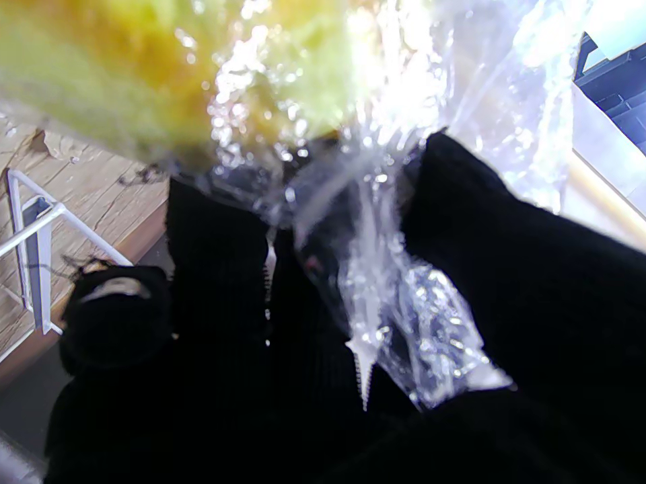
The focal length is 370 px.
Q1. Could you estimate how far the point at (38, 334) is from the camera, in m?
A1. about 0.408 meters

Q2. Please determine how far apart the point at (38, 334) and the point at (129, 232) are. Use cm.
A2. about 16.4 centimeters

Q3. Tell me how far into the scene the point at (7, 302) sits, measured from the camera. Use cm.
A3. about 28.1 centimeters

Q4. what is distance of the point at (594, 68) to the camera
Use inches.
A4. about 146.2 inches

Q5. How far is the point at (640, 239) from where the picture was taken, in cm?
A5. about 97.6 centimeters

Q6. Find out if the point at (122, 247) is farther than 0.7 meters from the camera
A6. no

